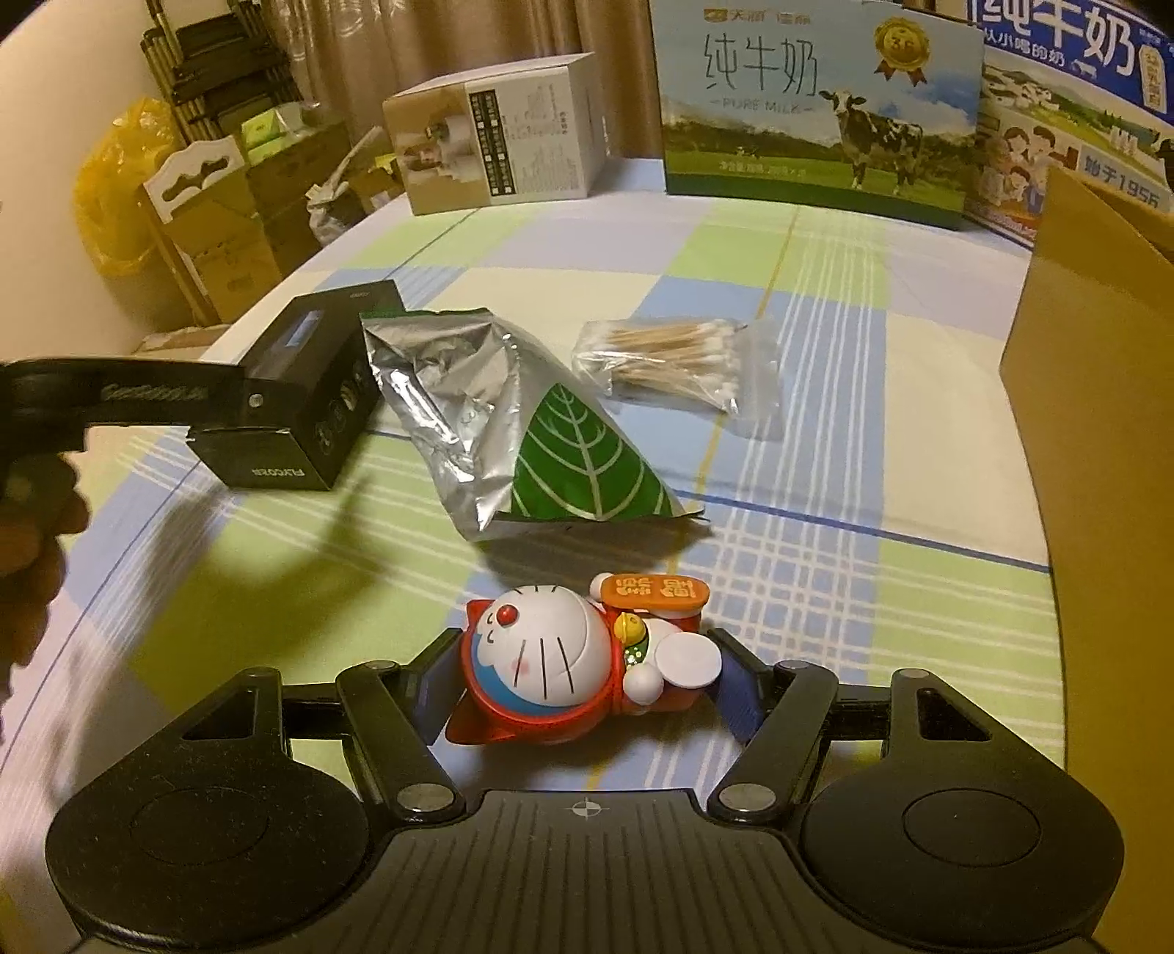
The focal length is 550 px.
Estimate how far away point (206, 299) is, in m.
1.012
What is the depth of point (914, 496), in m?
0.194
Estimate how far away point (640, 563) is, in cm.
19.3
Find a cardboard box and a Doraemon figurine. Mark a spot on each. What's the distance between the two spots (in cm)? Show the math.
Cardboard box: pixel (503, 133), depth ≈ 39.2 cm
Doraemon figurine: pixel (552, 660), depth ≈ 11.4 cm
Difference across the image ≈ 36.0 cm
Depth difference = 39.2 − 11.4 = 27.8 cm
Total distance = √(difference across the image² + depth difference²) = √(36.0² + 27.8²) = 45.5 cm
